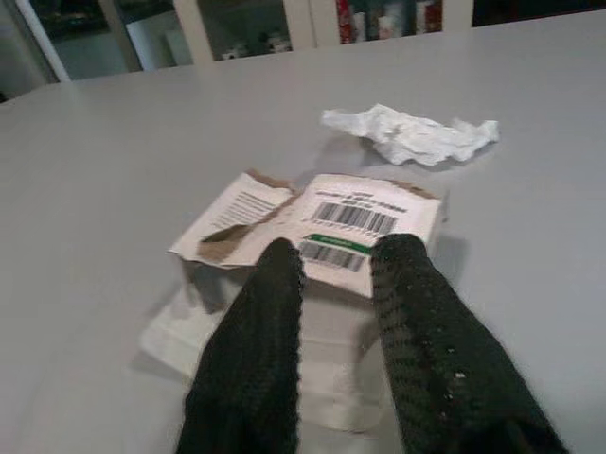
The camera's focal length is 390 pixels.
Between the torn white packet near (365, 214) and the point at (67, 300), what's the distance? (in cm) ~15.6 cm
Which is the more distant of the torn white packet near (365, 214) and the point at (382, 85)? The point at (382, 85)
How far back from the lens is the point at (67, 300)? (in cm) ~19.6 cm
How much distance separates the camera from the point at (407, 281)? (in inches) ~3.0 in
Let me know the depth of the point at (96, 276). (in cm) ~20.8 cm
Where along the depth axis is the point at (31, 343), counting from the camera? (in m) ~0.175 m
